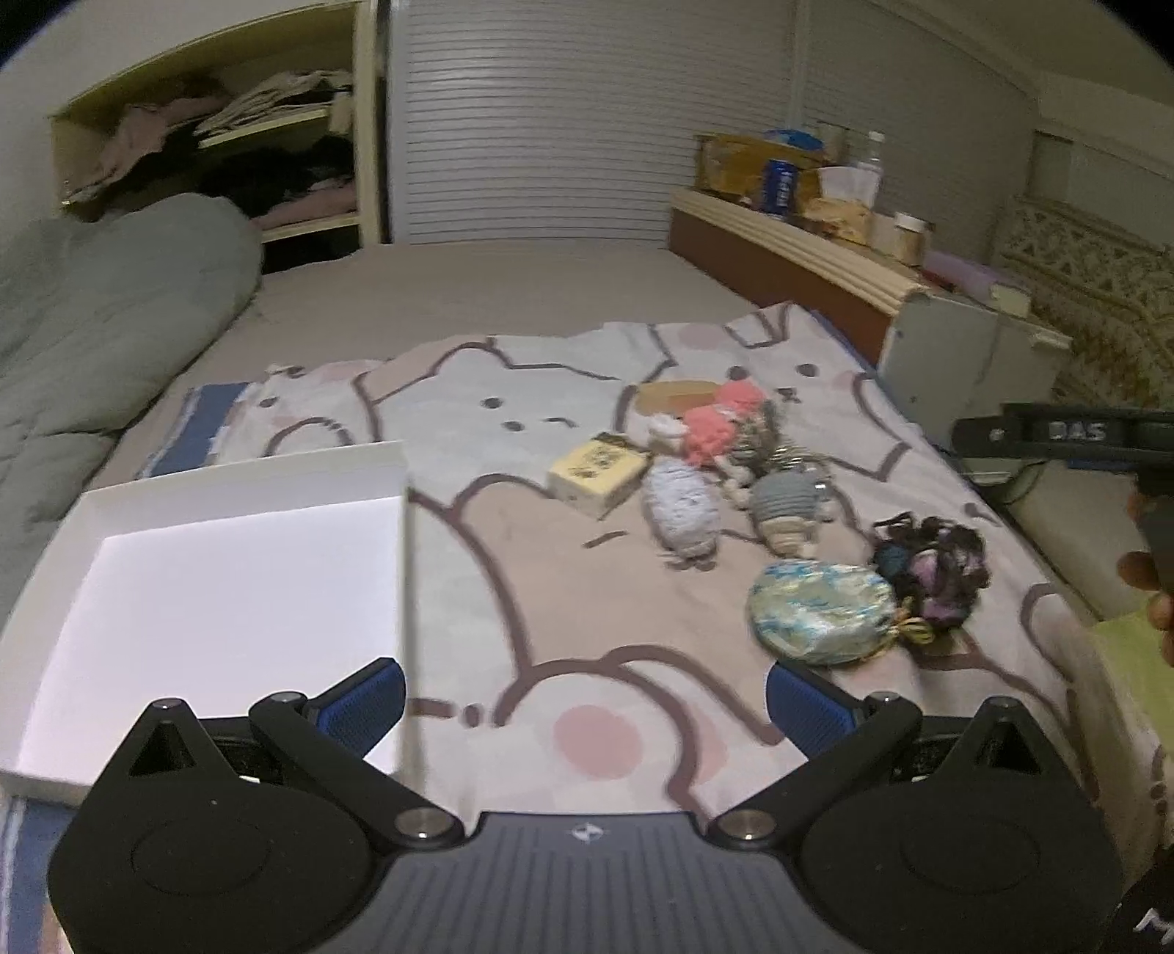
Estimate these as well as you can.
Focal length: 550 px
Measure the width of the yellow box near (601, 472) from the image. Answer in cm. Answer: roughly 5.8 cm
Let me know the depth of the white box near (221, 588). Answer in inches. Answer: roughly 13.0 in
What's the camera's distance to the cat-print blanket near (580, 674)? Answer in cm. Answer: roughly 30.4 cm
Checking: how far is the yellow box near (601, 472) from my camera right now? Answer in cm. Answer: roughly 40.8 cm
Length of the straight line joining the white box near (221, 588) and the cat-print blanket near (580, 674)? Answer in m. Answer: roughly 0.263 m
